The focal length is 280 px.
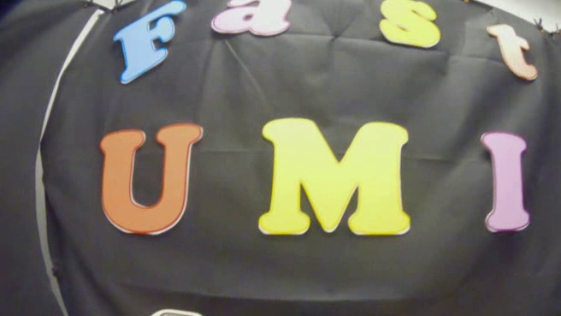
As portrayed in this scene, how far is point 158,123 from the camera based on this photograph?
0.689 meters

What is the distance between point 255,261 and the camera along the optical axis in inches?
22.69

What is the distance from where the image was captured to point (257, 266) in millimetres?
572

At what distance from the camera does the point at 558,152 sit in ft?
1.717

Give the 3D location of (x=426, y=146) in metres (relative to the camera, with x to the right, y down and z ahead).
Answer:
(0.352, -0.049, 0.614)

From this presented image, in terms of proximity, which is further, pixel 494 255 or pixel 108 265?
pixel 108 265

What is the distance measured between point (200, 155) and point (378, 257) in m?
0.504

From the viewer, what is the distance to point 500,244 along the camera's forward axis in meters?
0.509

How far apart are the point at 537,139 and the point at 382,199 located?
55.5 centimetres

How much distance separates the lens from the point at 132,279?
0.572m

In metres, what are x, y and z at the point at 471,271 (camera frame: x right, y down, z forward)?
(0.473, 0.303, 0.505)

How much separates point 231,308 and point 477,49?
1.103m

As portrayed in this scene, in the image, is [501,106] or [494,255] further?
[501,106]

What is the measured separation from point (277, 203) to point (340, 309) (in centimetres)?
31.6

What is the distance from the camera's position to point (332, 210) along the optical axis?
0.599 meters

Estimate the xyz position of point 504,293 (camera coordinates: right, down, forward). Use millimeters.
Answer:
(607, 388, 469)

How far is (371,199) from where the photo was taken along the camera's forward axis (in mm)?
595

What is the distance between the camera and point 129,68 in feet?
2.454

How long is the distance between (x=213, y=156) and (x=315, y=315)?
489mm

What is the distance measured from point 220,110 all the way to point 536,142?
2.935ft

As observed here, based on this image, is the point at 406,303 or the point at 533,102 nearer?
the point at 406,303
